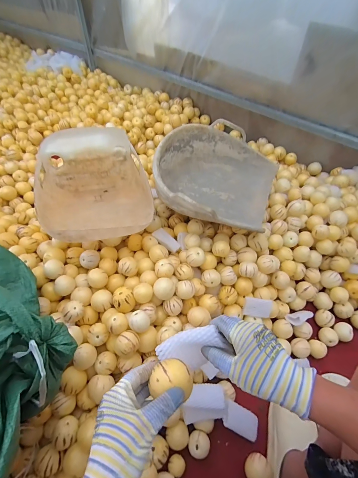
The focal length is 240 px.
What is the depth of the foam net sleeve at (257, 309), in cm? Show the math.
Edge pixels: (243, 306), (271, 310)
Actual span ≈ 8.7 cm
Span in the image = √((271 - 243)² + (310 - 306)²) = 28 px
Distance = focal length · actual span / span in the image = 240 · 8.7 / 28 = 74.6 cm
